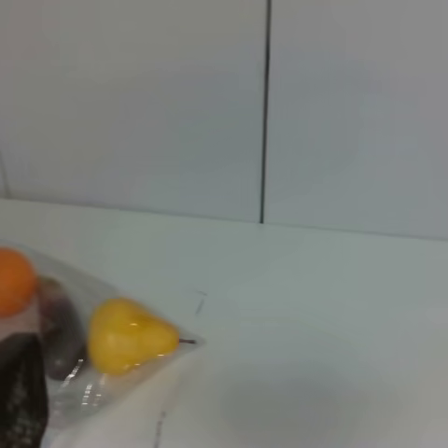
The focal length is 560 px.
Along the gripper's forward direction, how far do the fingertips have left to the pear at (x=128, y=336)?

36.1cm

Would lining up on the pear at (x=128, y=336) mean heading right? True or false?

False

